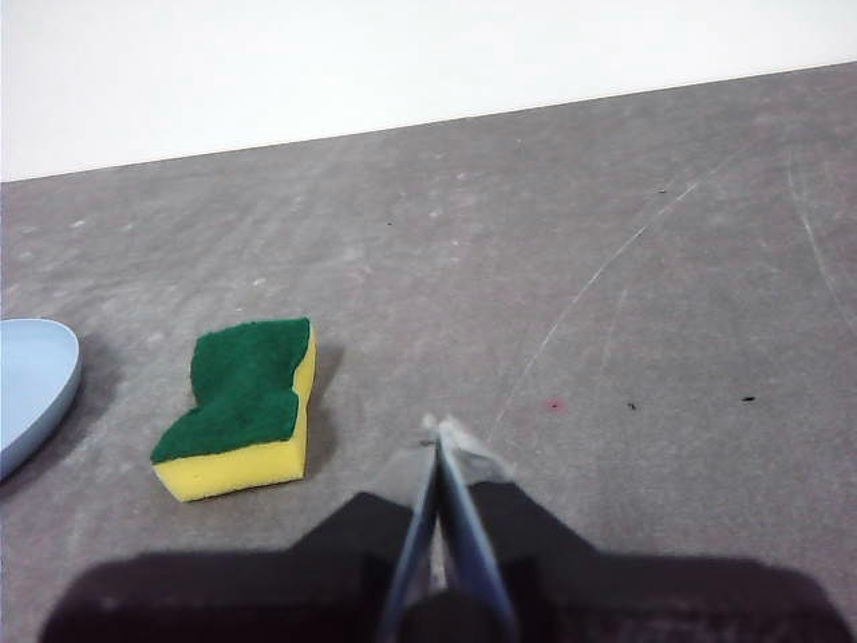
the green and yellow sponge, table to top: 0.036 m
